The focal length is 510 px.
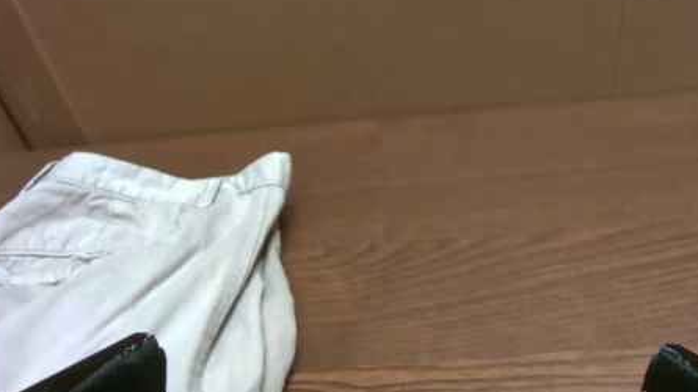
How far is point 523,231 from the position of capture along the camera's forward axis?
38.7 centimetres

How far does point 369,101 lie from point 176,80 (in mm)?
230

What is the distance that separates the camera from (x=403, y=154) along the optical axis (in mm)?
527

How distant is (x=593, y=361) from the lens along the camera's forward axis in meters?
0.28

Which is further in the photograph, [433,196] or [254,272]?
[433,196]

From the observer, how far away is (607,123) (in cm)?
51.3

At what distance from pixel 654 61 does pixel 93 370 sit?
0.63m

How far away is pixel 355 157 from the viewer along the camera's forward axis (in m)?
0.54

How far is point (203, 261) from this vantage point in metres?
0.33

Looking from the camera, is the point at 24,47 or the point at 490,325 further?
the point at 24,47

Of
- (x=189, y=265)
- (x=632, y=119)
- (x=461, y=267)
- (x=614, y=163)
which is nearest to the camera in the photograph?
(x=189, y=265)

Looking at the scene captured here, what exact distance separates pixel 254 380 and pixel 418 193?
0.24 m

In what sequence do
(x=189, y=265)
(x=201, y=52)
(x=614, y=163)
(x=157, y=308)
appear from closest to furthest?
(x=157, y=308) → (x=189, y=265) → (x=614, y=163) → (x=201, y=52)

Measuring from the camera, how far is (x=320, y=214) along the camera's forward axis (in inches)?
17.92

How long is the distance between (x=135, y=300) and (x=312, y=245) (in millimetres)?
151

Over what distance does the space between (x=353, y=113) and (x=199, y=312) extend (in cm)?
37.9

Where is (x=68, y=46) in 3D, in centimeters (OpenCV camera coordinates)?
(-32.2, -17.4, 62.3)

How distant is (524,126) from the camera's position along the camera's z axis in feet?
1.77

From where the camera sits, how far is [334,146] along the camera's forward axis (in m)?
0.57

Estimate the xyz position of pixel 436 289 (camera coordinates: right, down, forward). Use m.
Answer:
(0.061, 0.064, 0.349)

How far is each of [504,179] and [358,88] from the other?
22.9 centimetres

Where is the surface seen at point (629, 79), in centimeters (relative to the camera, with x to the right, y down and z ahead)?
(32.7, -13.6, 55.6)

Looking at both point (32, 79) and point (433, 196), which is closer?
point (433, 196)
